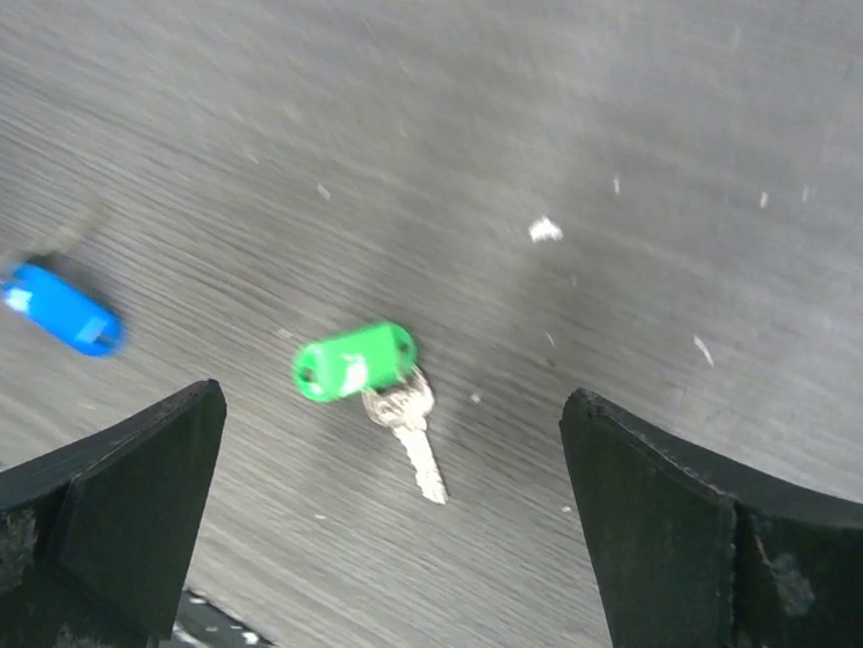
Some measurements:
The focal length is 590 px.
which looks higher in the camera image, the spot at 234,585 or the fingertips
The fingertips are higher in the camera image.
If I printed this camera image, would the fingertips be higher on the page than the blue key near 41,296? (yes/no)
No.
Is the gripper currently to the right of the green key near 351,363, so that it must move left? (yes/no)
Yes
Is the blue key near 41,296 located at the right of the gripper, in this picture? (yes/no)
No
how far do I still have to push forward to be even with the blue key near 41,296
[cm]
Estimated 7.4 centimetres.
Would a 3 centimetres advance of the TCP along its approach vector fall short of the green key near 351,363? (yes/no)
Yes
